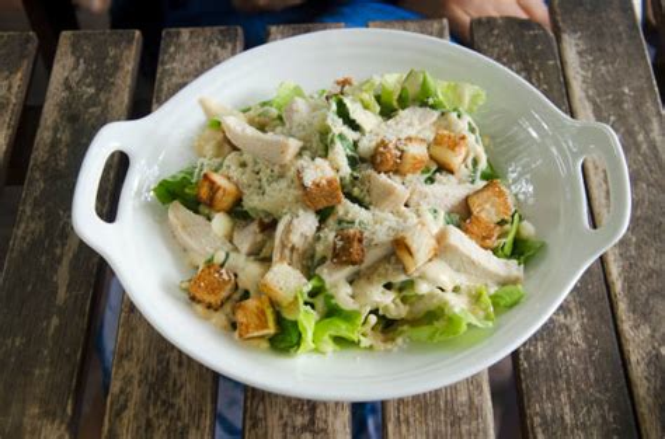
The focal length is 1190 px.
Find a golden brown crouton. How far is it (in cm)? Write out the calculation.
Position in the image: (414, 247)
Edge pixels: (404, 269), (427, 227)
Size in the image = √((427 - 404)² + (269 - 227)²) = 48 px
Real size ≈ 2.9 cm
Distance from the camera = focal length · real size / size in the image = 1190 · 2.9 / 48 = 71.9 cm
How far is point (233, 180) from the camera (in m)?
0.784
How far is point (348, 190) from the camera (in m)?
0.774
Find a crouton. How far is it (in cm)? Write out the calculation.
Position in the image: (320, 184)
Edge pixels: (312, 161), (327, 206)
Size in the image = √((327 - 312)² + (206 - 161)²) = 47 px
Real size ≈ 3.0 cm
Distance from the camera = focal length · real size / size in the image = 1190 · 3.0 / 47 = 76.0 cm
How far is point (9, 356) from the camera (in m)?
0.780
